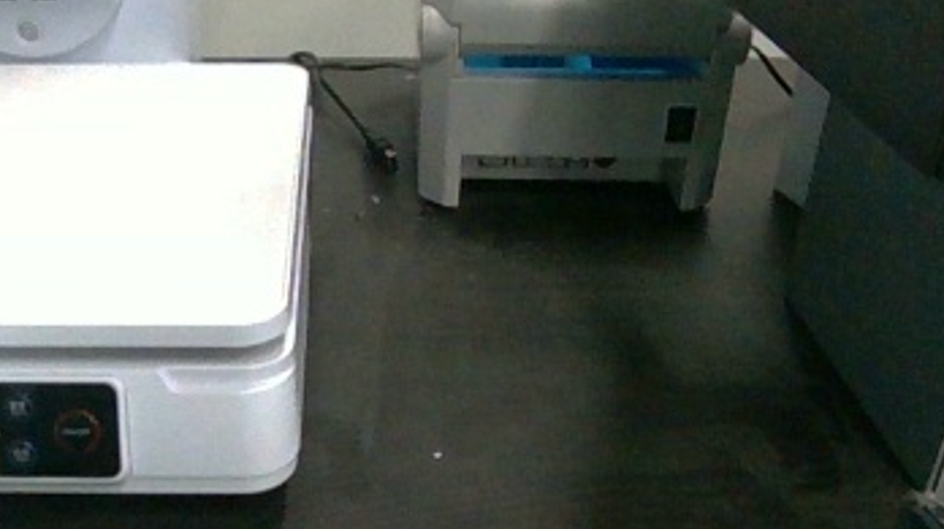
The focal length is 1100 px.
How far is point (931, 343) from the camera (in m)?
0.416
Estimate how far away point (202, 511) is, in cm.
42.6
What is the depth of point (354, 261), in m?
0.613
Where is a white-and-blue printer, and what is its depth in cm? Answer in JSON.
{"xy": [576, 36], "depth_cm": 60.5}
